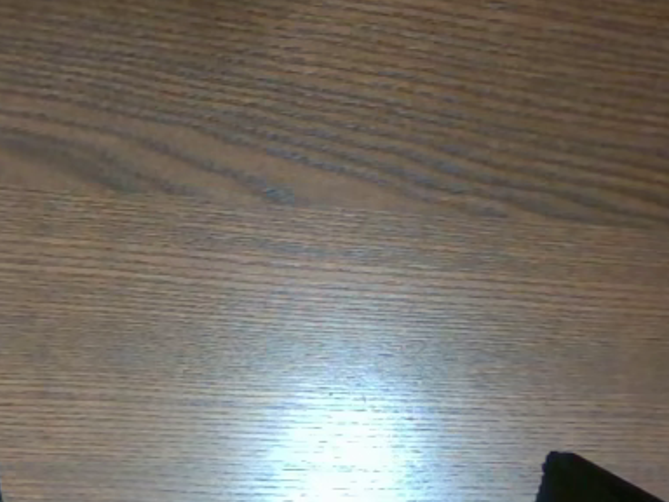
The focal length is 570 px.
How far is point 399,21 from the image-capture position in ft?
0.60

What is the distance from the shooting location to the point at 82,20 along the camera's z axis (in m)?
0.16

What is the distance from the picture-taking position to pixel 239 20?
17.2 cm

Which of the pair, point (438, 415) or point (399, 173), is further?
point (438, 415)

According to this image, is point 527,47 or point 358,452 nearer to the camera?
point 527,47

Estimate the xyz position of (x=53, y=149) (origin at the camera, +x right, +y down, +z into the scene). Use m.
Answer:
(-0.087, -0.032, 0.166)

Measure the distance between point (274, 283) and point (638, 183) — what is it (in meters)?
0.14

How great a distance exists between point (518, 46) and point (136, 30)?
0.12 meters

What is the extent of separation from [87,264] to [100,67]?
62mm

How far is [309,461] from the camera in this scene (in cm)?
21.3

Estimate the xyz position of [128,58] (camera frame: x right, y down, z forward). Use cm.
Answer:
(-6.2, -5.8, 16.5)

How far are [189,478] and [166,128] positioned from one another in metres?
0.13

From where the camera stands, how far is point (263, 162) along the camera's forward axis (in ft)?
0.60

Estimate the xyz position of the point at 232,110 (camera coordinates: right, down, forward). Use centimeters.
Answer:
(-3.2, -4.4, 17.7)

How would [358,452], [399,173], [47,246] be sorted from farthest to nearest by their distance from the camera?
1. [358,452]
2. [399,173]
3. [47,246]

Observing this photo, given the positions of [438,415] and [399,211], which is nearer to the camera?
[399,211]

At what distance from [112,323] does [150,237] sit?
33mm

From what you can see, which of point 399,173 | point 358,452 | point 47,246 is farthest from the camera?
point 358,452

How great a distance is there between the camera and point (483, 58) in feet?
0.64

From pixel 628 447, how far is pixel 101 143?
0.24 metres

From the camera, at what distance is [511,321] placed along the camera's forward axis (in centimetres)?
22.0

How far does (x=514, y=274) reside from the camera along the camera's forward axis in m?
0.22

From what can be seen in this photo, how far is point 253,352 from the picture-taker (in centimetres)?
19.8
